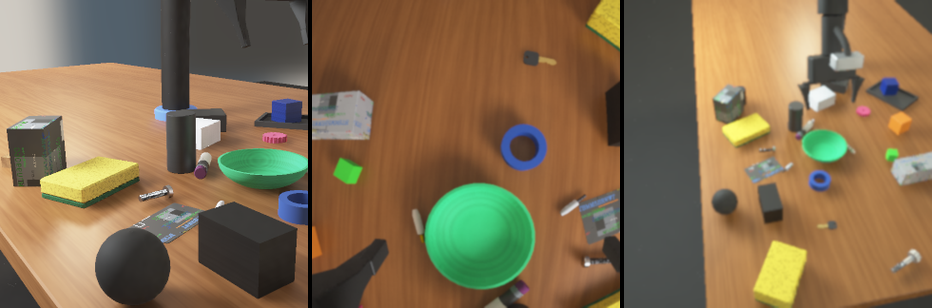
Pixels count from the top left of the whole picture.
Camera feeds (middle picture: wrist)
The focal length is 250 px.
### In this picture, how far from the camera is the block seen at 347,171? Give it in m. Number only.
0.270

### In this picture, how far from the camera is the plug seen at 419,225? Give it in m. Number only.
0.270

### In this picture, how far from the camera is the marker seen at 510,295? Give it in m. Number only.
0.246

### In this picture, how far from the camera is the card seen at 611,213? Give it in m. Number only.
0.261

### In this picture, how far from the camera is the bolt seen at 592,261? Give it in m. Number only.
0.246

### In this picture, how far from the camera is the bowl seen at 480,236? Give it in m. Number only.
0.268

